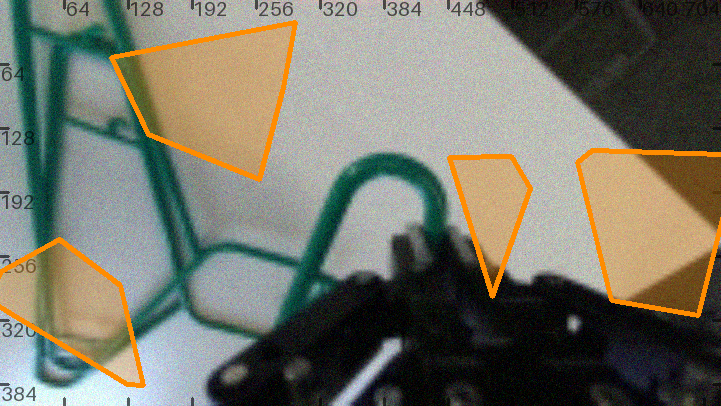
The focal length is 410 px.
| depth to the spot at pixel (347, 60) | 24.7cm |
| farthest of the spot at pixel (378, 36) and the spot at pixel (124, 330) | The spot at pixel (124, 330) |
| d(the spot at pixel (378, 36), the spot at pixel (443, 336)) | 19.5cm |
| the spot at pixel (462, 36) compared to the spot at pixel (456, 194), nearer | The spot at pixel (462, 36) |
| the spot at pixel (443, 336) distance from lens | 9.2cm |
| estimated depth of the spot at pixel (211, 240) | 32.9cm |
